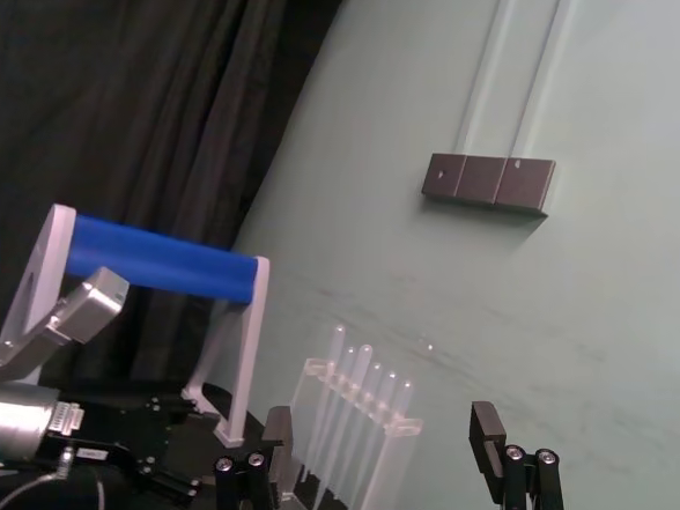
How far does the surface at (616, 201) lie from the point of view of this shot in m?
0.692

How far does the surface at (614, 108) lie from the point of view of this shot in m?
0.725

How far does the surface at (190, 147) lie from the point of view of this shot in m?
1.013

